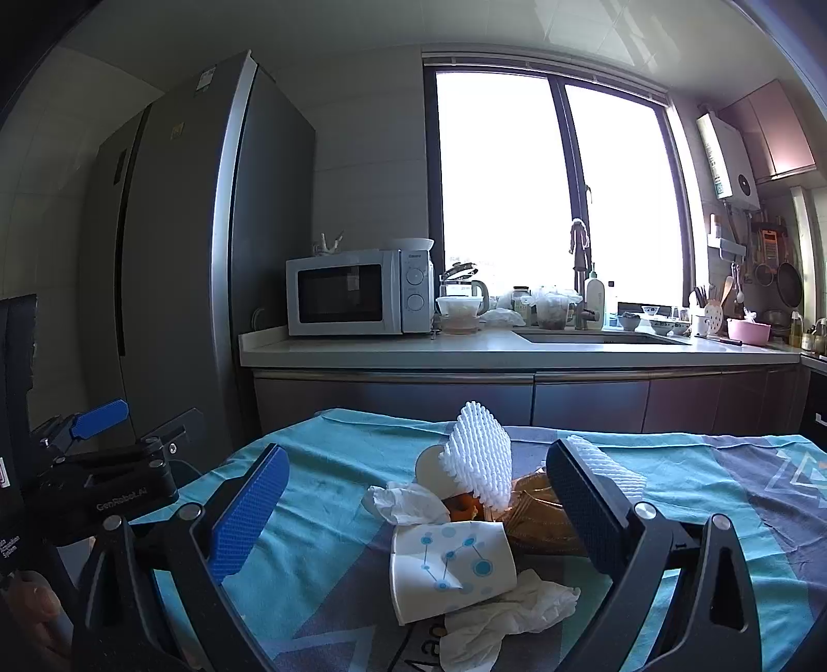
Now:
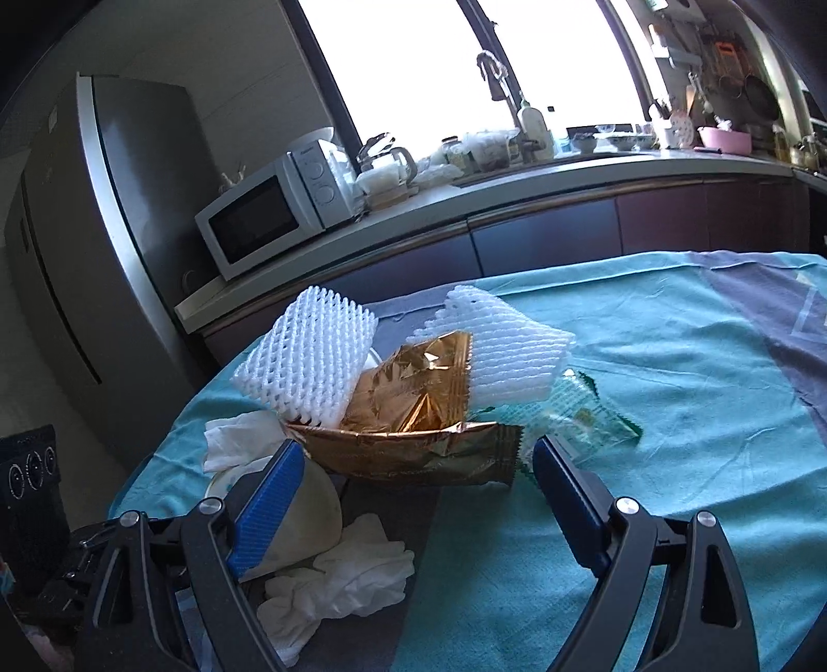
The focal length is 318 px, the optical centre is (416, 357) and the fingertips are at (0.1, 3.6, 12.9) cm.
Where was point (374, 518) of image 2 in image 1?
[533, 572]
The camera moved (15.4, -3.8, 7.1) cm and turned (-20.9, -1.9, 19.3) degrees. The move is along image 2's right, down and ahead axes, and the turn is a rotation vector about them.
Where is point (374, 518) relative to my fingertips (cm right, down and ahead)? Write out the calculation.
Same point in image 1: (533, 572)
Lens distortion: too large to triangulate
Estimated depth ~ 15.2 cm
Right of the camera ~ -2.2 cm
Down from the camera ~ 8.5 cm
Offset = (right, down, depth) - fingertips = (-2.2, 8.5, 15.2) - (0.1, 3.6, 12.9) = (-2.3, 4.9, 2.3) cm
Is that point where the fingertips would close? no
